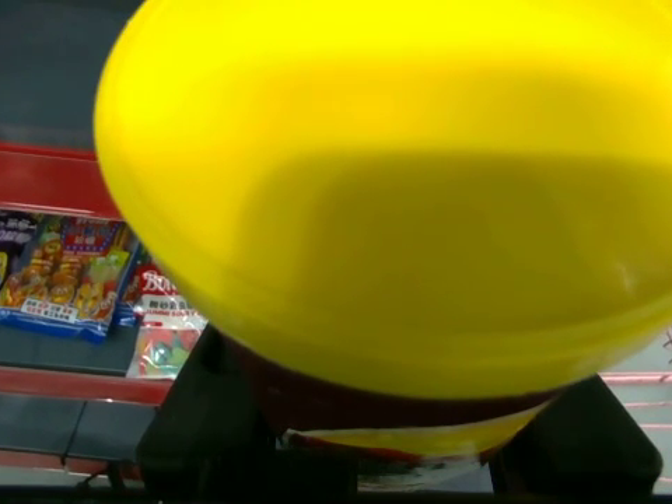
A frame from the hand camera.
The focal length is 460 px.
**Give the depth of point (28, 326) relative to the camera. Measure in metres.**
0.607 metres

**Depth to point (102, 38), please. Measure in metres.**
0.322 metres

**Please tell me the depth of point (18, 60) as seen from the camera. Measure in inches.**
11.8 inches

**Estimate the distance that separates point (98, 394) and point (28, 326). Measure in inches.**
5.0 inches

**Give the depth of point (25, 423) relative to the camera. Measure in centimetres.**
90.9 centimetres

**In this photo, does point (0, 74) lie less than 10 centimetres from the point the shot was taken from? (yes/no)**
no

